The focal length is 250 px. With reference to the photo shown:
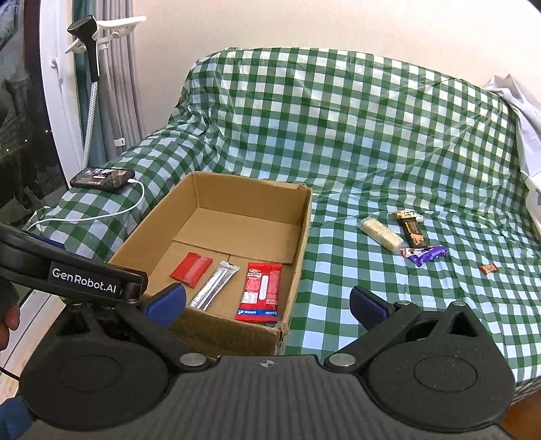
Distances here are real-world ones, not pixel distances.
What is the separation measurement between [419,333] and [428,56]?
97.3 cm

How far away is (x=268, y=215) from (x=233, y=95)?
43.4cm

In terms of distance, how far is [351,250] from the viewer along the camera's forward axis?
54.3 cm

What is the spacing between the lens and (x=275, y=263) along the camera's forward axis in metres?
0.476

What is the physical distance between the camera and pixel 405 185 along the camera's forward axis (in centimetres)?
69.4

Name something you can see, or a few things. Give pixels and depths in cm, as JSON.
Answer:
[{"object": "snacks", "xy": [414, 233], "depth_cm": 55.8}, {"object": "box", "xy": [236, 325], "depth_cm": 27.1}, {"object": "phone", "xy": [101, 180], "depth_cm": 44.0}]

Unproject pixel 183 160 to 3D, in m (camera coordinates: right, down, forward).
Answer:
(-0.228, -0.177, 0.640)

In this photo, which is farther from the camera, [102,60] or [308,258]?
[102,60]

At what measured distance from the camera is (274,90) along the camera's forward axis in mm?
699

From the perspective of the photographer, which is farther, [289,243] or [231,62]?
[231,62]

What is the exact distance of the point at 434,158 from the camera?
65.2 cm

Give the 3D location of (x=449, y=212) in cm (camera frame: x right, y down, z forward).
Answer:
(57.2, -4.5, 64.9)

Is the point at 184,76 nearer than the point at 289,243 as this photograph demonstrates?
No

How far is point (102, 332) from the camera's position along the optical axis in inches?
2.44

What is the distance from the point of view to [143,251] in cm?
40.8

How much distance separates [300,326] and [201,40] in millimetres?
1022

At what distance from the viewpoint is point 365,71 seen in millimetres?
617

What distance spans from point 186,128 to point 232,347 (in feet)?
2.119
